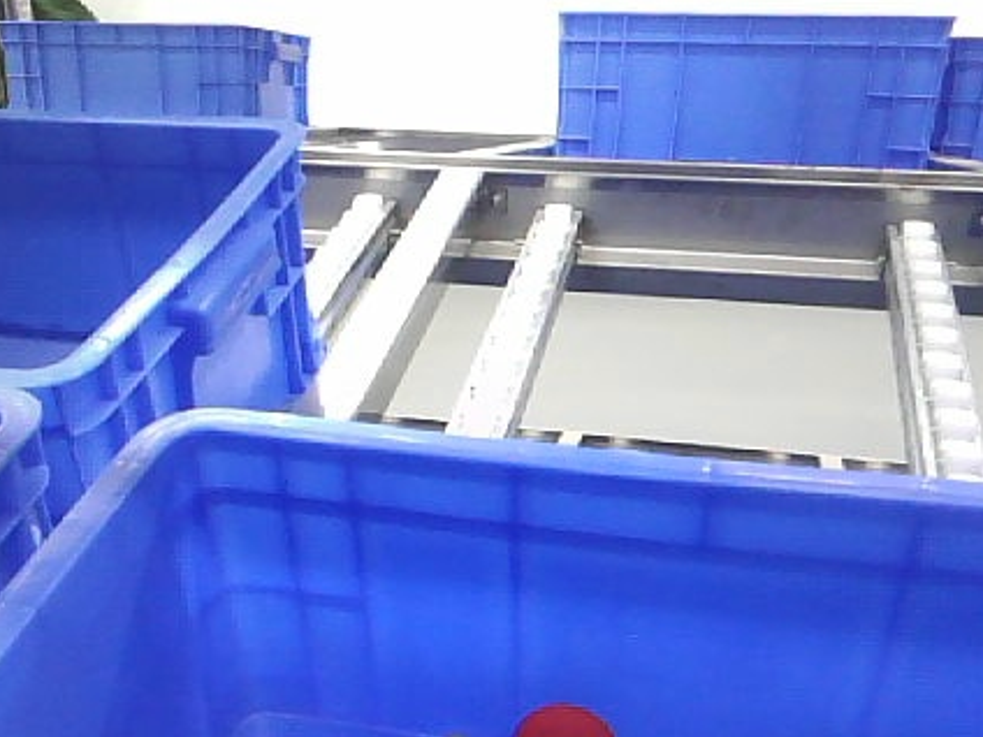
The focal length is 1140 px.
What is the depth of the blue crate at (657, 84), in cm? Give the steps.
Physical size ≈ 42.4 cm
Edge pixels: (562, 89), (937, 93)
Size in the image = √((937 - 562)² + (93 - 89)²) = 375 px
Depth = focal length × physical size / size in the image = 1140 × 42.4 / 375 = 128.9 cm
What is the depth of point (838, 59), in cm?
130.0
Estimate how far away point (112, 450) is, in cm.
51.9
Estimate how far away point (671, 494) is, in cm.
40.5
